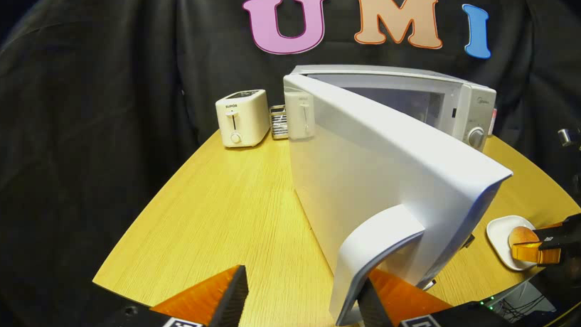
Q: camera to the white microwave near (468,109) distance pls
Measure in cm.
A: About 31.6 cm.
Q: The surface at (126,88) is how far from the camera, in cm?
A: About 50.8 cm.
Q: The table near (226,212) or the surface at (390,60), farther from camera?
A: The surface at (390,60).
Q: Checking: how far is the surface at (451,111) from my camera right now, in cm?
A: About 35.2 cm.
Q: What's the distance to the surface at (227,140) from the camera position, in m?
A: About 0.655 m.
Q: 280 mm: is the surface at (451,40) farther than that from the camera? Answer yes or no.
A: Yes.
